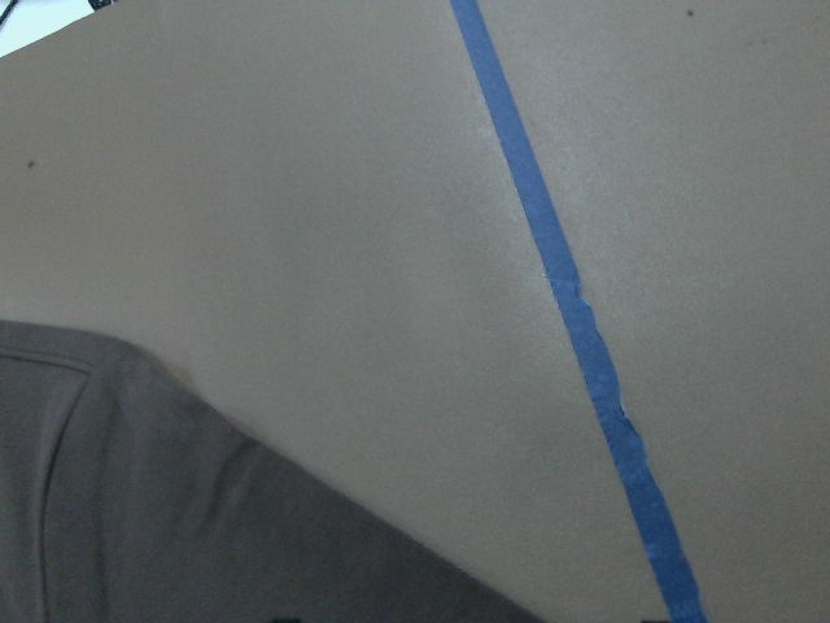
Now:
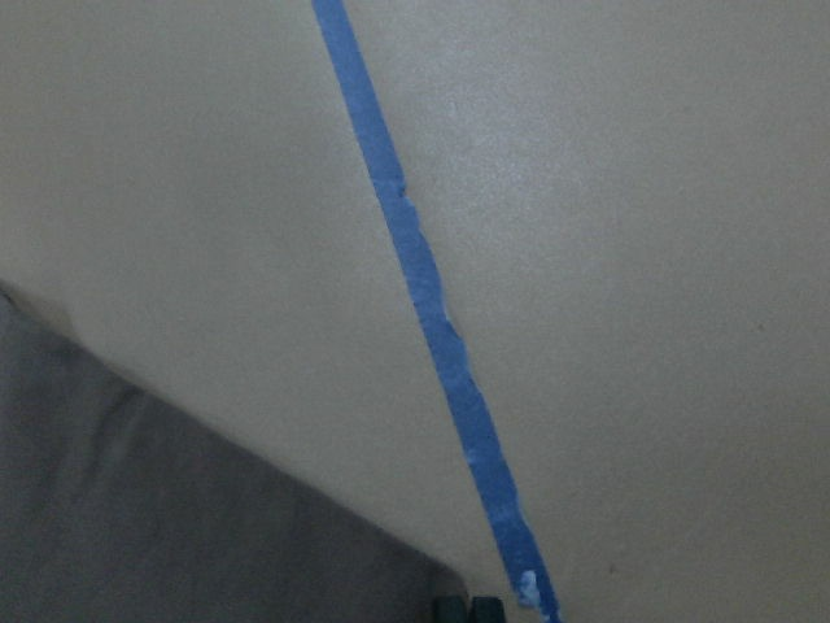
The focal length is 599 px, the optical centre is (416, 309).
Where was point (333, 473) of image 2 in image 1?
[515, 555]
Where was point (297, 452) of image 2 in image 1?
[480, 532]
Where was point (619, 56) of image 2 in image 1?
[790, 173]
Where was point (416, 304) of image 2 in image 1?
[594, 399]
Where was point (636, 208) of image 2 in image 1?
[813, 320]
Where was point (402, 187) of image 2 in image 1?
[579, 288]
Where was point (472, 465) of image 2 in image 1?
[653, 560]
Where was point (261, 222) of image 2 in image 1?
[444, 313]
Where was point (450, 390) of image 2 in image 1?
[629, 484]
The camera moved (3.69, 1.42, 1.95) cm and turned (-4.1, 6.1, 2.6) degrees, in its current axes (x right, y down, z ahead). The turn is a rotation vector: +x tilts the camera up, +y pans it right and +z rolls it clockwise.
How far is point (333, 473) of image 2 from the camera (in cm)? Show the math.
In image 1: (515, 555)
Lens distortion: small
Without the rotation = (515, 555) rotated by (4.1, -6.1, -2.6) degrees = (458, 500)
Parallax in x = 458 - 333 = 125 px
Pixels from centre = 458 - 416 = 42 px
Depth = (focal length × move right - pixels from centre × move ahead) / parallax = (599 × 3.69 - 42 × 1.95) / 125 = (2210.31 - 81.9) / 125 = 2128.41 / 125 = 17.0 cm
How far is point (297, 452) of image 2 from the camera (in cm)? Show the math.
In image 1: (480, 532)
Lens distortion: small
Without the rotation = (480, 532) rotated by (4.1, -6.1, -2.6) degrees = (424, 482)
Parallax in x = 424 - 297 = 127 px
Pixels from centre = 424 - 416 = 8 px
Depth = (focal length × move right - pixels from centre × move ahead) / parallax = (599 × 3.69 - 8 × 1.95) / 127 = (2210.31 - 15.6) / 127 = 2194.71 / 127 = 17.3 cm
